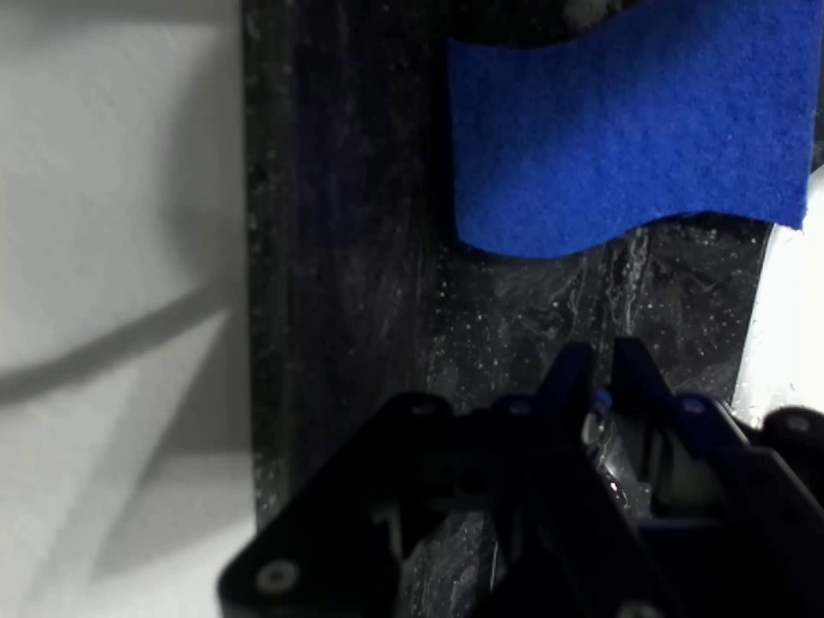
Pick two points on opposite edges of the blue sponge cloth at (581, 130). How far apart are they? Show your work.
Actual size ≈ 11.0 cm
Edges: (452, 146), (814, 102)
Size in pixels = √((814 − 452)² + (146 − 102)²) = 365 px
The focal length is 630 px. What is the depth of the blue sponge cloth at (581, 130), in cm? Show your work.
Distance = focal length × actual size / size in pixels = 630 × 11.0 / 365 = 19.0 cm
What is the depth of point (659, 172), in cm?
19.7
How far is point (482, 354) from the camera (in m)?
0.254
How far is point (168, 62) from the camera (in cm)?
12.2
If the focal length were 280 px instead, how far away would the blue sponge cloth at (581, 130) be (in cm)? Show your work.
Distance = focal length × actual size / size in pixels = 280 × 11.0 / 365 = 8.4 cm
